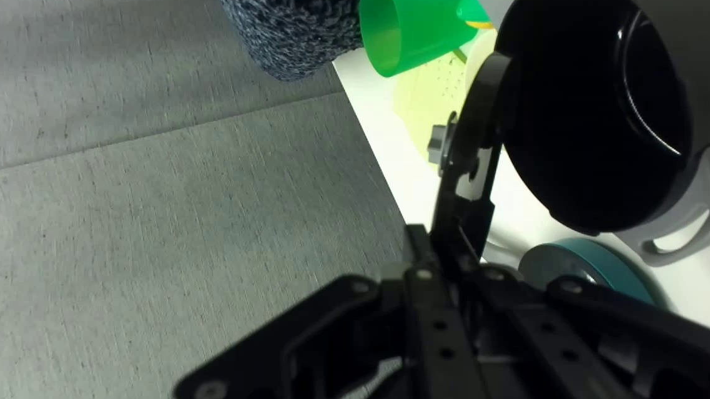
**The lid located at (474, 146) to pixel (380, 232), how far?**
0.770 m

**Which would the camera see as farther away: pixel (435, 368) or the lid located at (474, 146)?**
the lid located at (474, 146)

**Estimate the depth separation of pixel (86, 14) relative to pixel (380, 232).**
0.163 m

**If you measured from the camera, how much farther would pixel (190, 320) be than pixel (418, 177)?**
0.240 m

